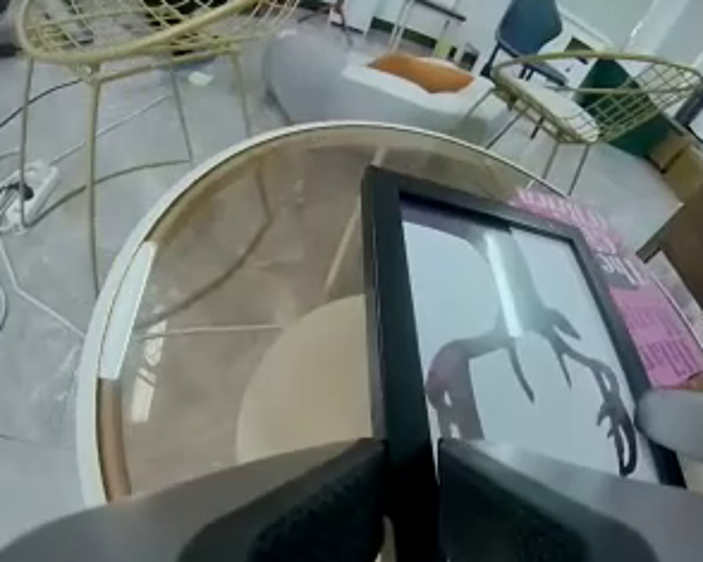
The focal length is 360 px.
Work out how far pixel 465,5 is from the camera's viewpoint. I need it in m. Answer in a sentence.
Pixel 465,5 has a depth from the camera of 2.315m.
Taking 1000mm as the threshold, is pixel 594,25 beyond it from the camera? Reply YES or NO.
YES.
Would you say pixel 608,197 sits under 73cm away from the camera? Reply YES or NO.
NO.
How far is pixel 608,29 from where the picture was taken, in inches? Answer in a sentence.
Along the camera's viewing axis, pixel 608,29 is 95.4in out.
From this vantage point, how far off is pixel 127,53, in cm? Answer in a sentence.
Relative to the camera, pixel 127,53 sits at a depth of 33.2cm.
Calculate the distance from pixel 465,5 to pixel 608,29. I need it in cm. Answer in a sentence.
Going straight from pixel 465,5 to pixel 608,29 covers 153.6cm.
